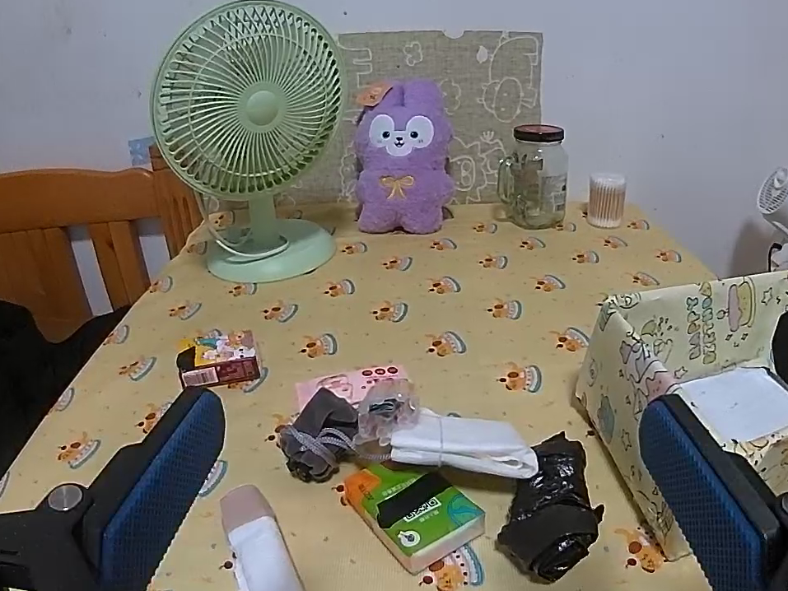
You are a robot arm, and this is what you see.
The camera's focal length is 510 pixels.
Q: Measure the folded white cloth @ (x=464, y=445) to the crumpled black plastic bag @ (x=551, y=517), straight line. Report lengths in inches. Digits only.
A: 2.7
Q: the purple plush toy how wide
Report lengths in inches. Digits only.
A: 5.4
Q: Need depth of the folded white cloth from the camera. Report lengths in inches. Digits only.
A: 11.1
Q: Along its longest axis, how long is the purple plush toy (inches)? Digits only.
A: 9.0
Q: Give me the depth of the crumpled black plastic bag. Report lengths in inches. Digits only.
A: 9.4
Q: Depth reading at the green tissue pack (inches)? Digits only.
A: 10.3
